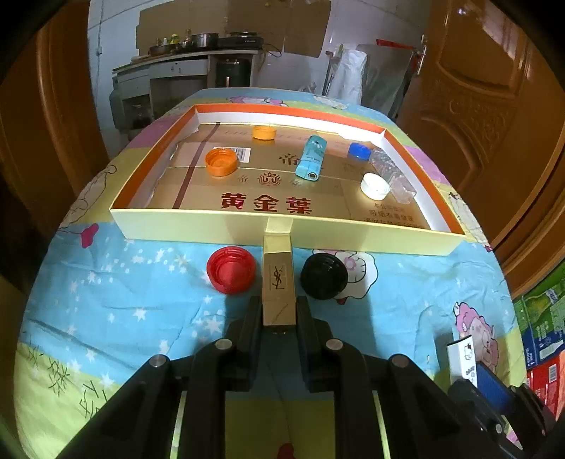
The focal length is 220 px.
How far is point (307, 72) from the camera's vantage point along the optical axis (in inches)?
57.37

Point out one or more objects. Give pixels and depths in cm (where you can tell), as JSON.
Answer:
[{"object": "blue cap", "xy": [359, 150], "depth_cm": 24.5}, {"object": "blue lighter", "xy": [311, 159], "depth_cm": 20.0}, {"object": "clear case", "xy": [392, 172]}, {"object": "black cap", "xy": [323, 275], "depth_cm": 13.2}, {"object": "white cap", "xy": [374, 184], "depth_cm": 19.7}, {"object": "red cap", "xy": [231, 269], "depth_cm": 13.1}]

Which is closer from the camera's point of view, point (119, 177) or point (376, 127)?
point (119, 177)

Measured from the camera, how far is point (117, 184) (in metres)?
0.17

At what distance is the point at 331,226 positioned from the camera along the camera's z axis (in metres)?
0.13

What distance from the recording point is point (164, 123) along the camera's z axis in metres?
0.27

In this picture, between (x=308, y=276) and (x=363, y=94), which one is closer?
(x=308, y=276)

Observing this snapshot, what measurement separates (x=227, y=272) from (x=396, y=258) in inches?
5.13

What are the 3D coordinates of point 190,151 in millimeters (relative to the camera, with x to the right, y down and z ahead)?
(-96, -103, 205)

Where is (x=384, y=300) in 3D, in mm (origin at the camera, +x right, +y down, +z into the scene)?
(72, 37, 135)

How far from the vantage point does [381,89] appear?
1100 mm

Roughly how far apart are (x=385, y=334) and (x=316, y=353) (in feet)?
0.24

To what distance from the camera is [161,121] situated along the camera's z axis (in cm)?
27.5

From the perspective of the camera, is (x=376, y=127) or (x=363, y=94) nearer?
(x=376, y=127)

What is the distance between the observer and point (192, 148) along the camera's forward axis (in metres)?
0.21

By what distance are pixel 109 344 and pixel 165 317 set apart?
0.04 meters

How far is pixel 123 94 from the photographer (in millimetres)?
1097

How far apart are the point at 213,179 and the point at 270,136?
4.01 inches
